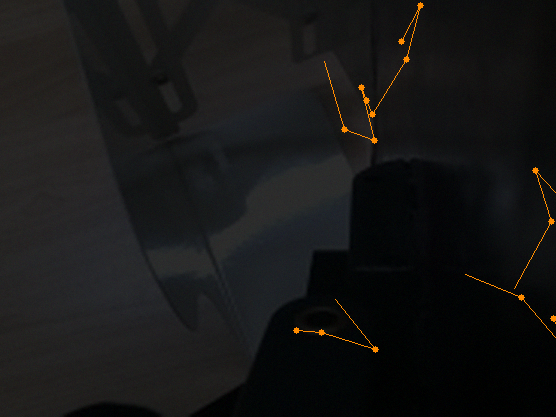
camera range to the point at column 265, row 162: 358 millimetres
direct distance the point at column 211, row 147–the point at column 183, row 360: 111 millimetres
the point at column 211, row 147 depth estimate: 363 millimetres
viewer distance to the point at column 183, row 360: 329 millimetres
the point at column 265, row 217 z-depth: 347 millimetres
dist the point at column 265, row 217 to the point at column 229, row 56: 100 millimetres
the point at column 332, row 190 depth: 350 millimetres
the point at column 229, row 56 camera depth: 382 millimetres
